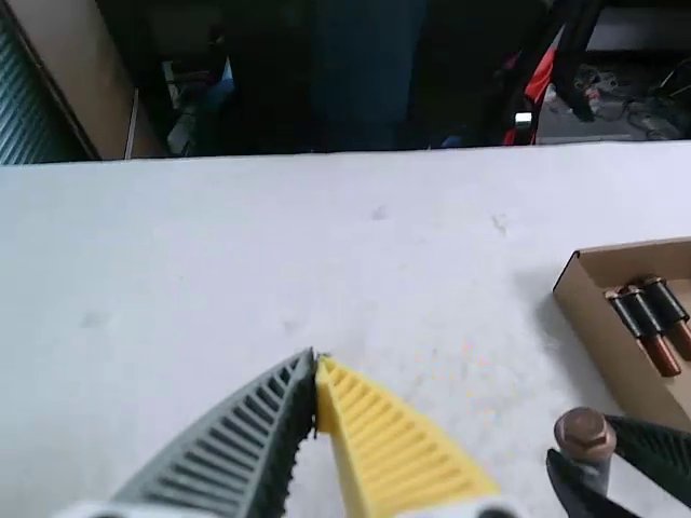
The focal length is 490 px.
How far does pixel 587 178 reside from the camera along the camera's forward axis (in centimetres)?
53.9

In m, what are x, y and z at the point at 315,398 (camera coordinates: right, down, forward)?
(-0.008, 0.034, 0.121)

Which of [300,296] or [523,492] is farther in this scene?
[300,296]

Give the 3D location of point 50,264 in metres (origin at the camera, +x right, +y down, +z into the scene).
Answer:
(-0.279, 0.004, 0.459)

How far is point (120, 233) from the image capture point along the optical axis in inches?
19.06

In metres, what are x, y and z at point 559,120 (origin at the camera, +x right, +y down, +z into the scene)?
(0.786, -0.520, 1.812)

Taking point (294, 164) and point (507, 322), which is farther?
point (294, 164)

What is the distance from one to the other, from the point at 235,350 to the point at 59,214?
26.3 centimetres

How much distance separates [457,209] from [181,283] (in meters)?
0.279

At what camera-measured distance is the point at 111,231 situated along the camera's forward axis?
48.7 cm

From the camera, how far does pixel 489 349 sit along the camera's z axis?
0.395 metres

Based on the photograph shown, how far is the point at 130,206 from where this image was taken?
1.675 ft

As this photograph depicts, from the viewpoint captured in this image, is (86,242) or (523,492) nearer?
(523,492)

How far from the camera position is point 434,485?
3.38 inches

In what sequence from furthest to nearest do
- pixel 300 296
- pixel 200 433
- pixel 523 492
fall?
1. pixel 300 296
2. pixel 523 492
3. pixel 200 433

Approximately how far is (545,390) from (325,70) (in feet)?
1.689

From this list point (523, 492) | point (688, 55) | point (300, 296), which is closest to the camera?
point (523, 492)

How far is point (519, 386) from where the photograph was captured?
0.374 metres

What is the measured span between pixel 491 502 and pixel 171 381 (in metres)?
0.344

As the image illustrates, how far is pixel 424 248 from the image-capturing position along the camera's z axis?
0.466 meters

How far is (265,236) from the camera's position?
47.9cm

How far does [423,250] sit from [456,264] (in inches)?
1.31

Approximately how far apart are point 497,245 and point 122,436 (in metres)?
0.355
